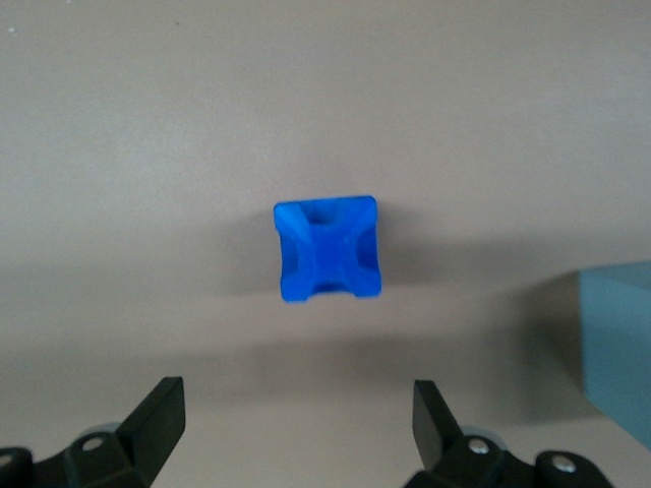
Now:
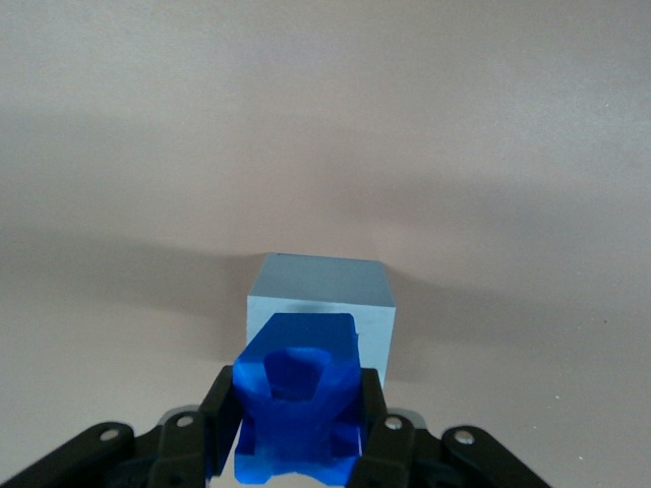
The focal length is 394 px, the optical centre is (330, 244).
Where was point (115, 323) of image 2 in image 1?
[402, 398]
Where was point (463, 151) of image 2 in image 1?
out of view
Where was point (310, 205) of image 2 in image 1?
[626, 201]
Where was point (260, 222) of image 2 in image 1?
[570, 233]
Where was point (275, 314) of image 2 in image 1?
moved
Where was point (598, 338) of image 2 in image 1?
out of view
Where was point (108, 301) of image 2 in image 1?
[393, 370]
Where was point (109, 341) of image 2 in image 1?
[396, 423]
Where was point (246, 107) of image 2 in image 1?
[541, 104]
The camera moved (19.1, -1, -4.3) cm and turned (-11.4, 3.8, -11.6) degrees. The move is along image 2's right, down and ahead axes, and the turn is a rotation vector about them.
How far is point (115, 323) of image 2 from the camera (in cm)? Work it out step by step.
In image 1: (402, 398)
Lens distortion: small
Without the rotation = (402, 398) rotated by (11.4, -3.8, 11.6) degrees = (349, 321)
Shift in x = 349 - 115 = 234 px
Pixels from centre = 349 - 330 = 19 px
Depth = (focal length * move right - pixels from centre * move ahead) / shift = (394 * 19.1 - 19 * (-4.3)) / 234 = (7525.4 - (-81.7)) / 234 = 7607.1 / 234 = 32.5 cm
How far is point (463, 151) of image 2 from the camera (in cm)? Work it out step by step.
In image 1: out of view, so can't triangulate
Depth ≈ 28.3 cm
